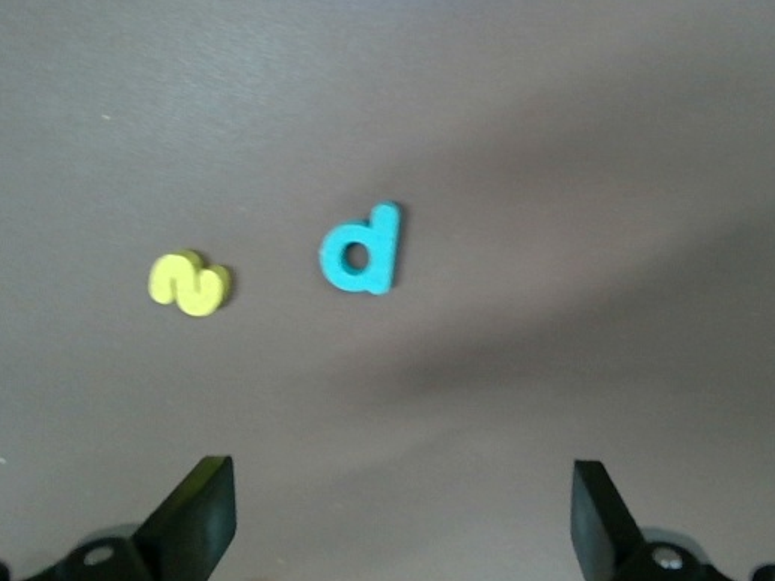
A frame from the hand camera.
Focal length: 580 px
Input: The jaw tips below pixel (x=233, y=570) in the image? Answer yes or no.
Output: No.
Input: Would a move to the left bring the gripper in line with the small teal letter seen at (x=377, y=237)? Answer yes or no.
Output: Yes.
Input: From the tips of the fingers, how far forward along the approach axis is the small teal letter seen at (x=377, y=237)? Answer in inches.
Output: Estimated 1.6 in.
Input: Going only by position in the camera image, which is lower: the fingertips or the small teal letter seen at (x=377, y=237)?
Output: In the camera image, the fingertips appear lower than the small teal letter seen at (x=377, y=237).
